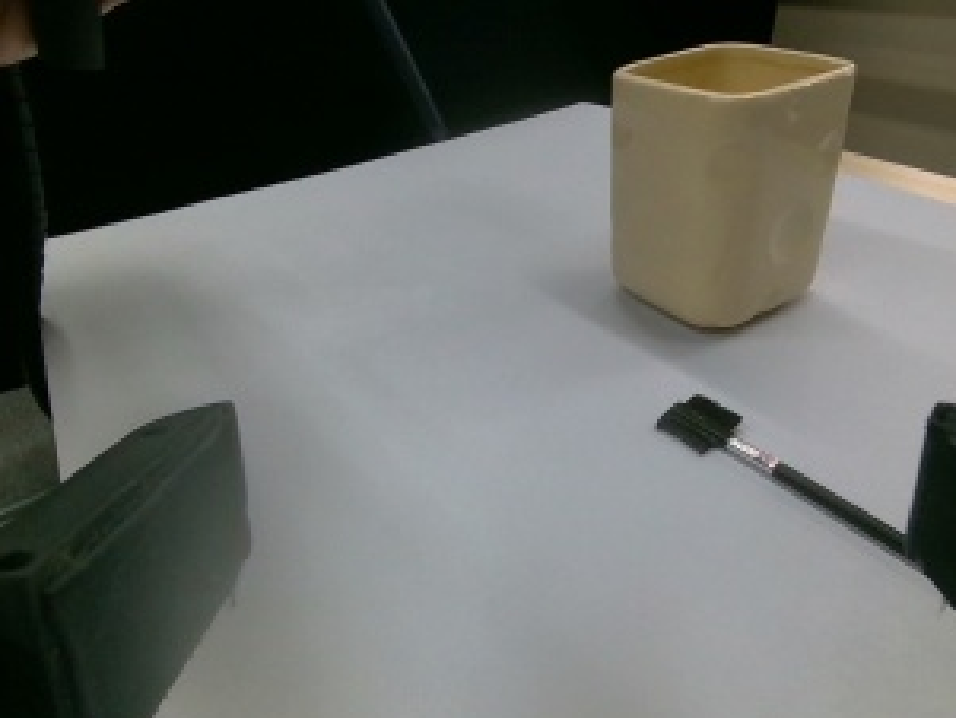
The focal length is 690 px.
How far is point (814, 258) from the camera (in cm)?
32.7
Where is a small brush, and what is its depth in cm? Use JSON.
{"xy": [700, 420], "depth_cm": 27.0}
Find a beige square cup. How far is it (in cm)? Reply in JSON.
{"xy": [725, 109], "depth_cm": 26.1}
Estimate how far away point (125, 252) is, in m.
0.460
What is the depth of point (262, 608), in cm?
21.8
